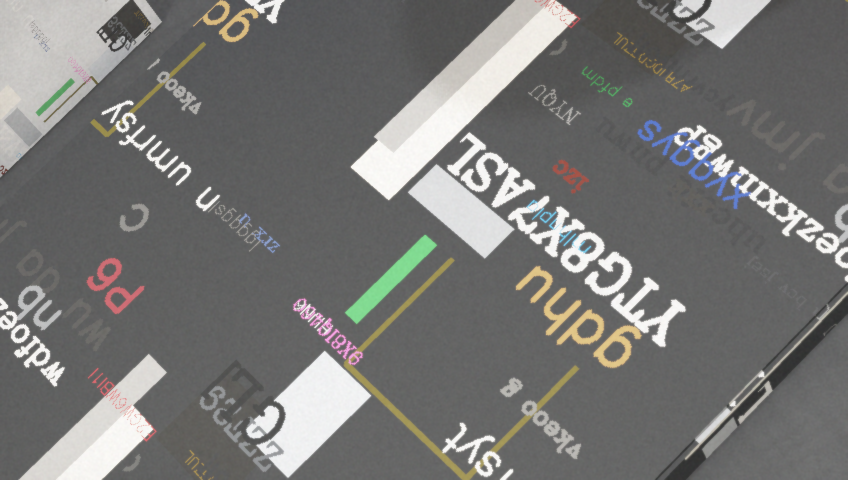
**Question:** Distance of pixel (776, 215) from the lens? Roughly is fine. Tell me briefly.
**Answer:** The range from the camera to pixel (776, 215) is 15 inches.

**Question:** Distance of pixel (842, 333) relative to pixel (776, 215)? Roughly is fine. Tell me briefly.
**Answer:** distance from pixel (776, 215) to pixel (842, 333) is roughly 1 inch

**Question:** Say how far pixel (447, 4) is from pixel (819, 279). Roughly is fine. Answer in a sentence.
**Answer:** Pixel (819, 279) lies at a distance from pixel (447, 4) of about 4 inches.

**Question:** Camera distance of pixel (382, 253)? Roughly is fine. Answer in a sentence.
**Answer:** As far as I can tell, pixel (382, 253) is 16 inches from the camera.

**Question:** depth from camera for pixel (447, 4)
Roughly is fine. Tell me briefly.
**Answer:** The distance between the lens and pixel (447, 4) is 17 inches.

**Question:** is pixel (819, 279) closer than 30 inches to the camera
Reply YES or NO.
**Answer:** YES

